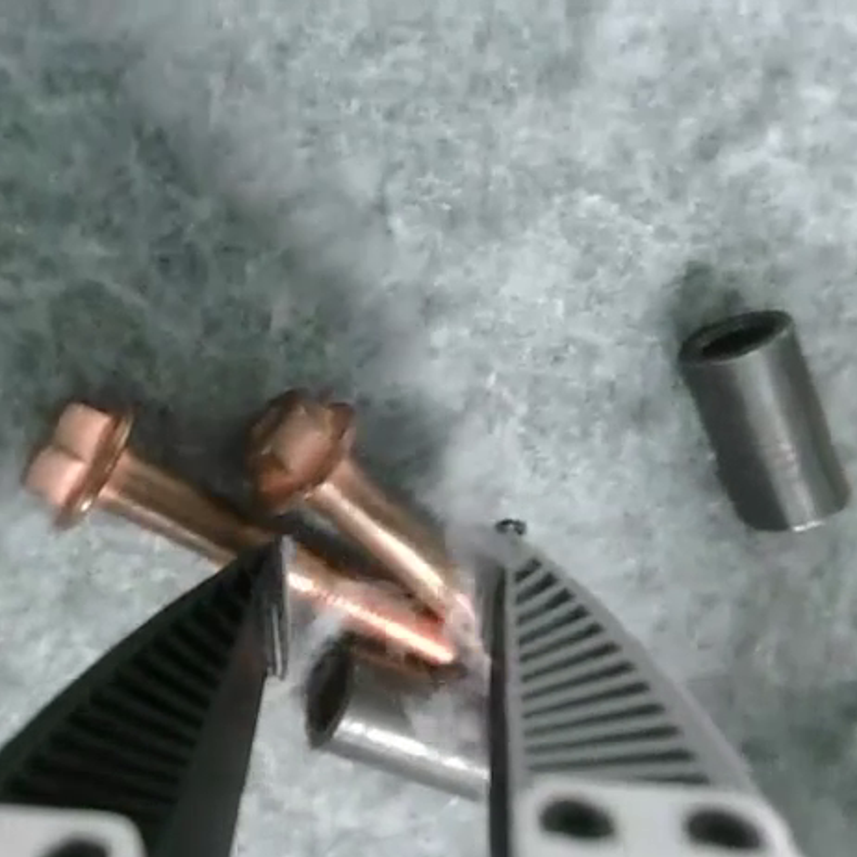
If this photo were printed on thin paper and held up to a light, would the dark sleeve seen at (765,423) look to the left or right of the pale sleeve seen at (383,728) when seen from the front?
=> right
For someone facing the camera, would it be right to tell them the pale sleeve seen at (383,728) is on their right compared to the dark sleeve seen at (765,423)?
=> yes
